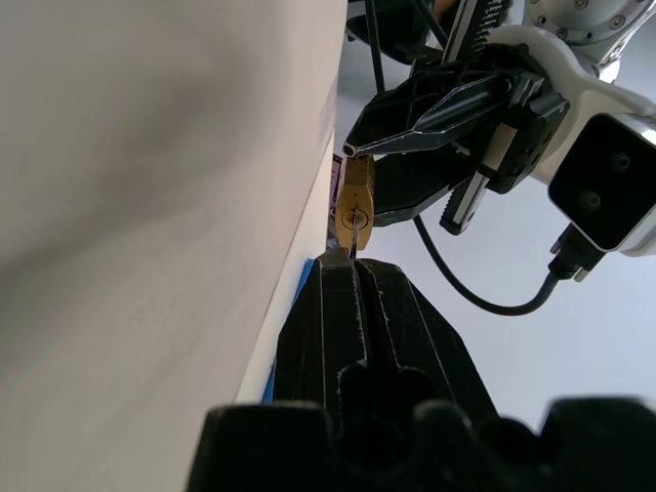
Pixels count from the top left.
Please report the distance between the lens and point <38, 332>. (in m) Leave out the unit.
0.125
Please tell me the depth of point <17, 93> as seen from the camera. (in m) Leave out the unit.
0.095
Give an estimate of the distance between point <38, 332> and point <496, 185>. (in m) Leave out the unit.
0.168
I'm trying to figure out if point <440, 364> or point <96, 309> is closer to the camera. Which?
point <440, 364>
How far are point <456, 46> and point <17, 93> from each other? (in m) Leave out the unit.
0.141
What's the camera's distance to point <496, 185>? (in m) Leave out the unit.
0.157
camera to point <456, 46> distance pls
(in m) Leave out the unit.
0.151
